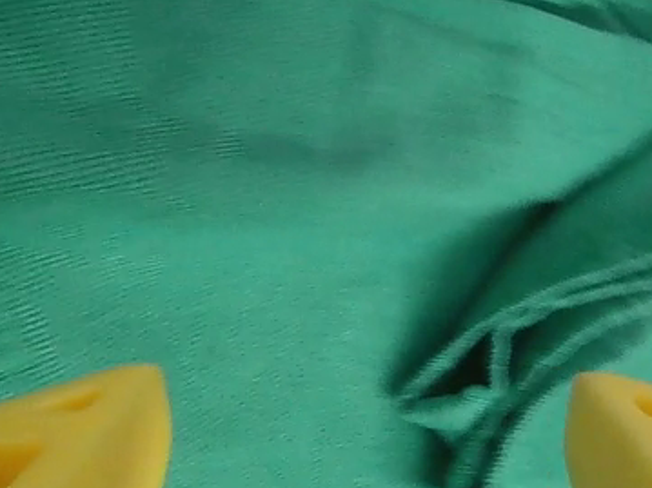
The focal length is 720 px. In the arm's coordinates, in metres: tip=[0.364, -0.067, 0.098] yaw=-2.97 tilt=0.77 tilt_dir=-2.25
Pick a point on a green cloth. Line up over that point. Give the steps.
Green cloth: at (378, 178)
Going straight down, the gripper lands at: (168, 307)
Offset right in the picture ≈ 0.051 m
Offset up in the picture ≈ 0.027 m
Picture right, in the arm's axes = (cos(yaw), sin(yaw)) = (cos(-2.97), sin(-2.97)) = (-0.985, -0.171)
Picture up, in the arm's axes = (-sin(yaw), cos(yaw)) = (0.171, -0.985)
Move = offset right · picture right + offset up · picture up = 0.051 · (-0.985, -0.171) + 0.027 · (0.171, -0.985) = (-0.046, -0.035) m
Goal = tip + move = (0.364, -0.067) + (-0.046, -0.035) = (0.318, -0.102) m
Length of the move = √((-0.046)² + (-0.035)²) = 0.058 m
Lined up before moving (within 0.02 m)? 0.058 ≥ 0.02, so no
